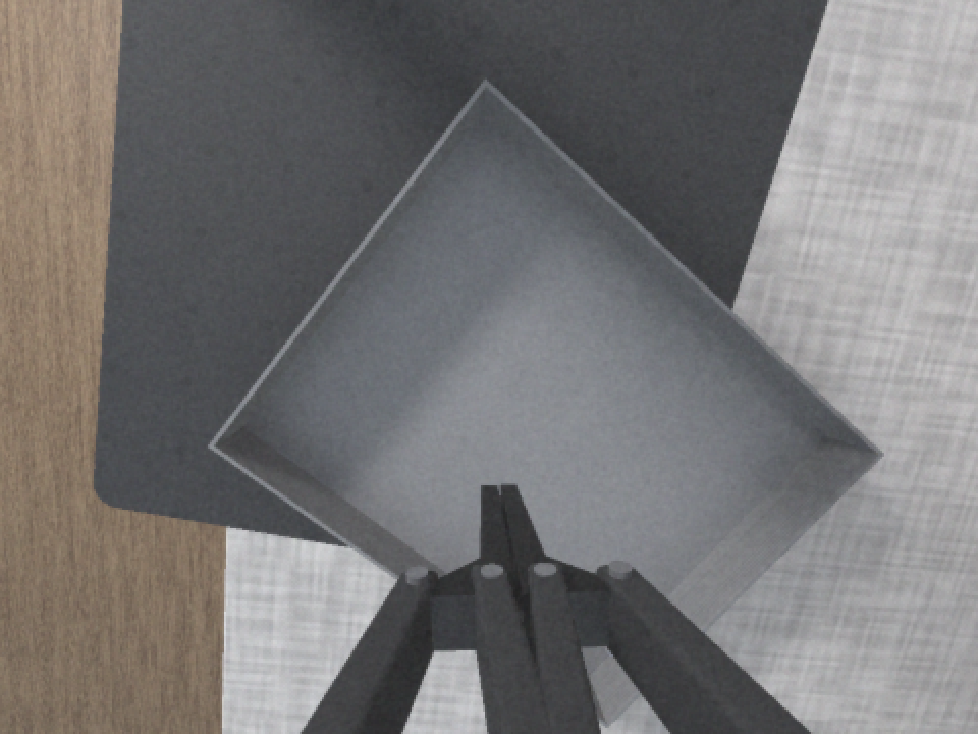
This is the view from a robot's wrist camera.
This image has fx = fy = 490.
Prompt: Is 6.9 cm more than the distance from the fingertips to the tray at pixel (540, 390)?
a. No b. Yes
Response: a

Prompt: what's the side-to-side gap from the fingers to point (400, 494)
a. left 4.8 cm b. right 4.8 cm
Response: a

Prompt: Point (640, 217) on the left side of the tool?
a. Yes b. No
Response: b

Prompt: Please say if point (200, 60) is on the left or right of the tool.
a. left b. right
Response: a

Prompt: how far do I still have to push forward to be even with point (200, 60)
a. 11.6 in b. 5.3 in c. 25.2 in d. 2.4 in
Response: b

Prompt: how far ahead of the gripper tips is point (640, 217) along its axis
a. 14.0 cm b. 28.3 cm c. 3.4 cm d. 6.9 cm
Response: a

